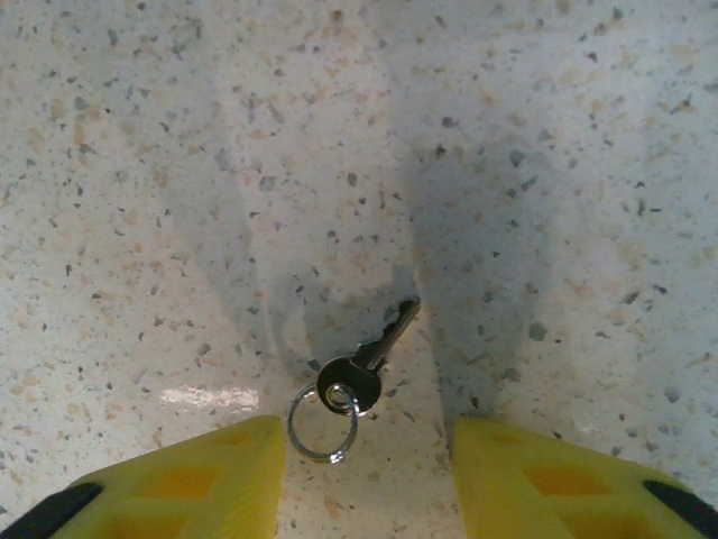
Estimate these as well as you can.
1. which of the key at (368,362) and pixel (673,514) does the camera see from farther away
Reply in plain English.
For the key at (368,362) versus pixel (673,514), the deeper object is the key at (368,362).
2. what is distance of pixel (357,511) to the camera
In cm, please. Reply in plain English.
The distance between the lens and pixel (357,511) is 10.1 cm.
3. What's the depth to pixel (537,411), in cm? Reply in plain English.
Pixel (537,411) appears at a camera distance of 8.9 cm.
4. Range to pixel (81,126), in cm? Reply in plain English.
From where the picture was taken, pixel (81,126) is about 9.6 cm away.
5. distance camera pixel (670,118)
In cm, please. Reply in plain English.
Relative to the camera, pixel (670,118) sits at a depth of 7.6 cm.
